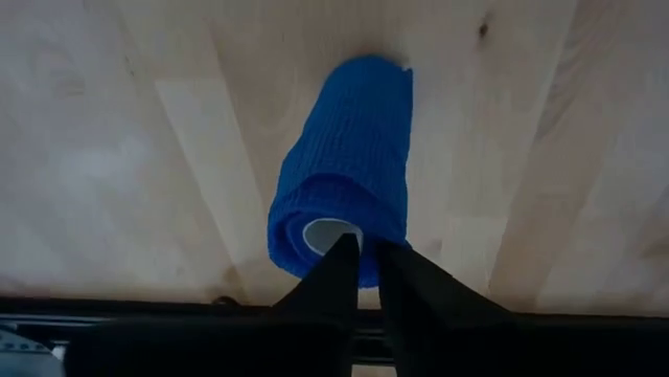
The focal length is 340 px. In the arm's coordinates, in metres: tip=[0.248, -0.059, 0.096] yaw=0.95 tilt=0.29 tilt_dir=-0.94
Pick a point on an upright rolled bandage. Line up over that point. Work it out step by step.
Upright rolled bandage: at (345, 169)
Where the gripper would land: (371, 120)
Offset right in the image ~ -0.008 m
Offset up in the image ~ 0.025 m, ignoring height (the point only appears below the landing spot because of the viewpoint)
Image right, in the arm's axes = (cos(yaw), sin(yaw)) = (cos(0.95), sin(0.95)) = (0.582, 0.813)
Image up, in the arm's axes = (-sin(yaw), cos(yaw)) = (-0.813, 0.582)
Move = offset right * image right + offset up * image up = -0.008 * (0.582, 0.813) + 0.025 * (-0.813, 0.582) = (-0.025, 0.008) m
New position = tip + move = (0.248, -0.059) + (-0.025, 0.008) = (0.223, -0.051) m
Length of the move = sqrt((-0.025)**2 + 0.008**2) = 0.026 m
Lined up before the move (within 0.02 m)? 0.026 >= 0.02, so no
